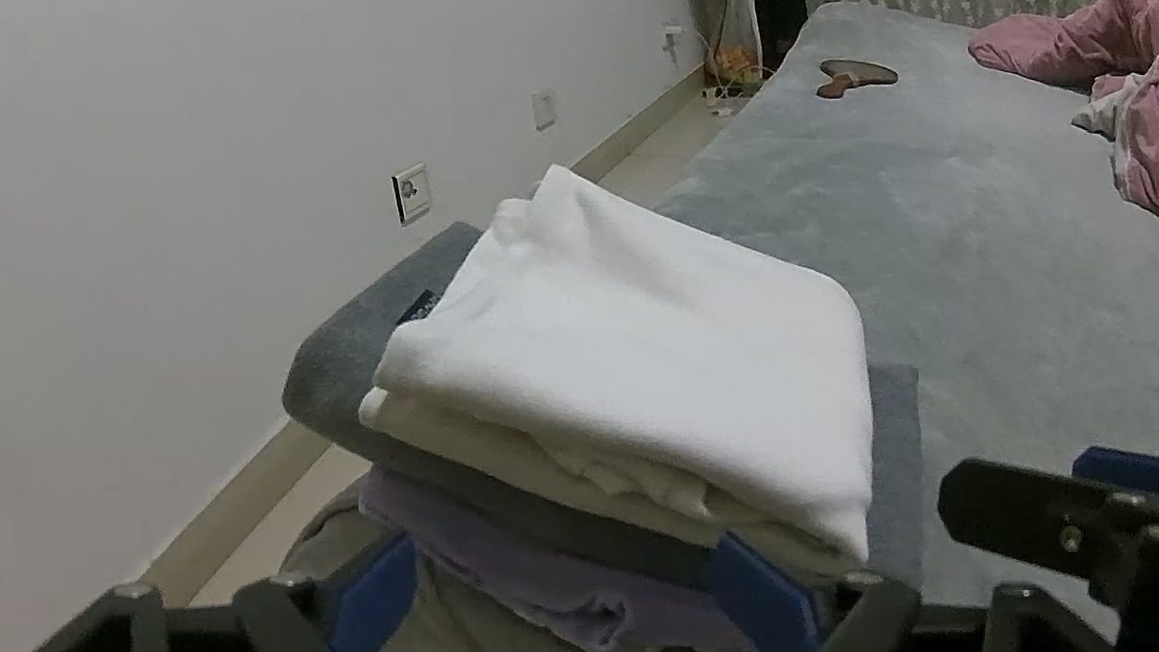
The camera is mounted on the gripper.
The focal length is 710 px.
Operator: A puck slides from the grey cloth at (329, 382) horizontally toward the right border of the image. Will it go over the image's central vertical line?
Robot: Yes.
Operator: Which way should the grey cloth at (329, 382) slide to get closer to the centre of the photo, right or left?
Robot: Right.
